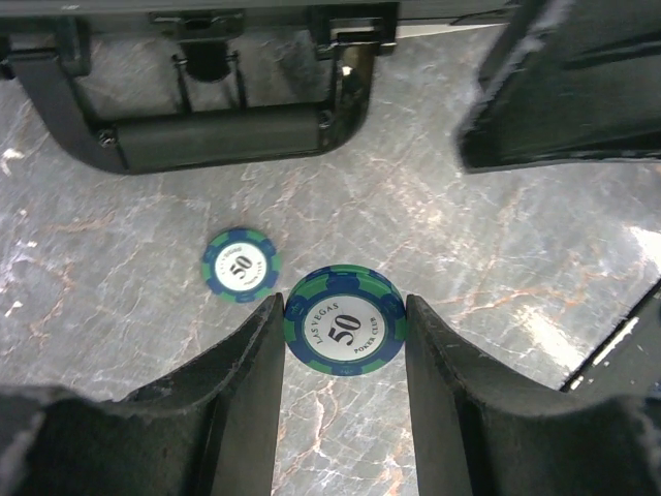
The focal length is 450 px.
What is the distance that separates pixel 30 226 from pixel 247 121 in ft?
0.38

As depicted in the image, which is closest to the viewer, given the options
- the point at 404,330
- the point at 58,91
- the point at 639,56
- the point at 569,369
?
the point at 639,56

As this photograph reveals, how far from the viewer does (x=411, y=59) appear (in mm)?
234

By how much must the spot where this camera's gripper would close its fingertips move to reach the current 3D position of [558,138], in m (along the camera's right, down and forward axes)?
(0.048, -0.045, -0.046)

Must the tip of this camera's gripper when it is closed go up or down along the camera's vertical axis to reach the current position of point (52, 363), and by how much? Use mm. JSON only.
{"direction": "down", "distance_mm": 40}

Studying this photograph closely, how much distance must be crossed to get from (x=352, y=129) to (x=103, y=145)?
4.34 inches

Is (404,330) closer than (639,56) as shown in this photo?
No

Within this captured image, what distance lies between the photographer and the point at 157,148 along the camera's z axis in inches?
7.92

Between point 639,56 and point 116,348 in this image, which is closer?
point 639,56

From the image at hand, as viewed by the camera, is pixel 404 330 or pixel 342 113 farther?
pixel 342 113

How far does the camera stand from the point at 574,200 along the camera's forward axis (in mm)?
269

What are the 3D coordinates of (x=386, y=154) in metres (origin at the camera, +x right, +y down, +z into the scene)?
(0.031, -0.051, 0.242)

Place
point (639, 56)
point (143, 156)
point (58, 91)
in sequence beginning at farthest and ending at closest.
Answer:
point (143, 156), point (58, 91), point (639, 56)

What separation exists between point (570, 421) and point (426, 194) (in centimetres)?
22.7

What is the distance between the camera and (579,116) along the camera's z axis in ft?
0.32

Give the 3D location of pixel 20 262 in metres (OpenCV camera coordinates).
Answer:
(-0.150, 0.007, 0.222)

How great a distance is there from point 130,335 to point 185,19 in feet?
0.52

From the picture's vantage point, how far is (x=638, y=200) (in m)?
0.28

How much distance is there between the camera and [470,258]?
265mm

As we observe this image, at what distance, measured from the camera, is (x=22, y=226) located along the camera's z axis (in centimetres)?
21.9

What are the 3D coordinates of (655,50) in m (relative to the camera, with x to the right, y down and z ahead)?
(0.064, -0.039, 0.084)

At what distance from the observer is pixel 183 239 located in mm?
233

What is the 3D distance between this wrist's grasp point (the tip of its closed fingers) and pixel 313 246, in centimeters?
10.0

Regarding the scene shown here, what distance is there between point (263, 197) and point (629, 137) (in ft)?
0.57

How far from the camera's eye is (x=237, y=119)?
0.20 metres

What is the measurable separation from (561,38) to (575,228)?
0.21 meters

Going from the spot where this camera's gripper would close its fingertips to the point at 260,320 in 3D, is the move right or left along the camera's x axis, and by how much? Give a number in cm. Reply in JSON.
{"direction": "left", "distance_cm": 2.4}
